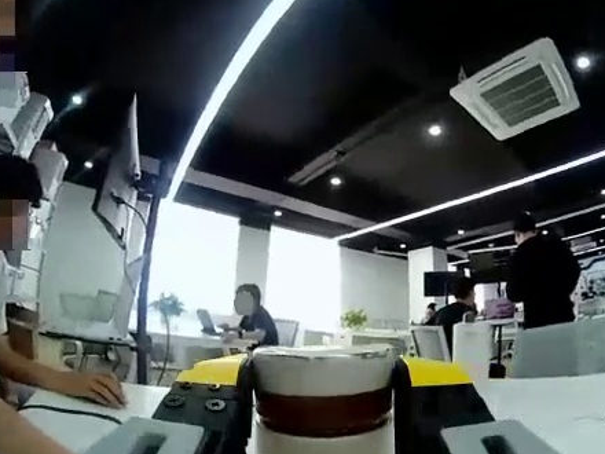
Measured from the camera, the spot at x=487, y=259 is 2.5 m away.
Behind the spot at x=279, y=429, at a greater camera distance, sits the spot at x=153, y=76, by 2.2 m.
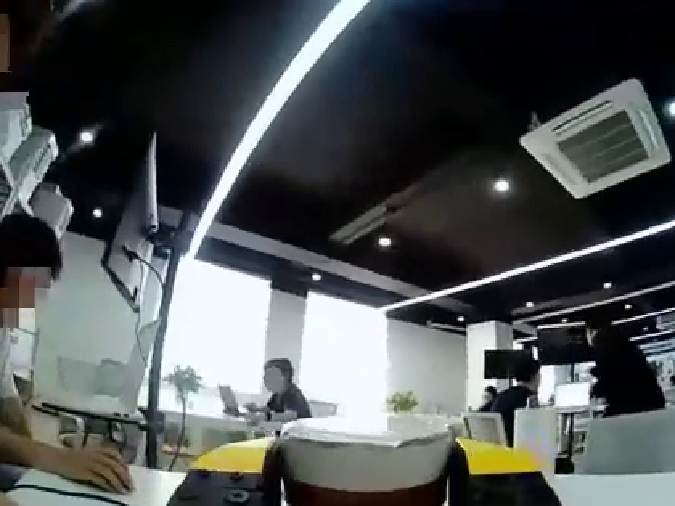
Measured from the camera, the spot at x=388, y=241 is 4.1 m away.
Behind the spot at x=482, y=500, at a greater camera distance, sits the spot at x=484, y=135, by 2.4 m.
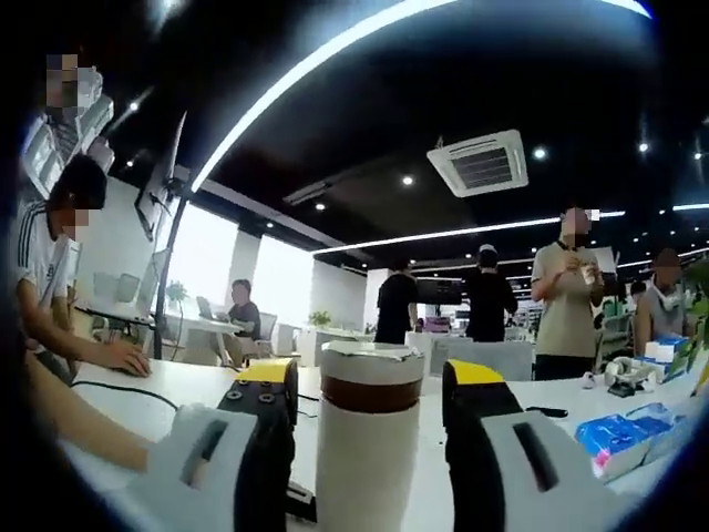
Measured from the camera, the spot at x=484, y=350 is 1.0 m away.
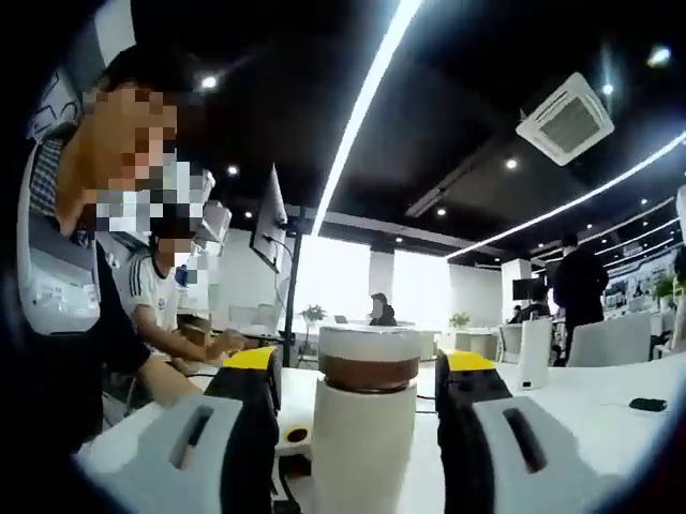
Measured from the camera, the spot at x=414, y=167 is 2.9 m away.
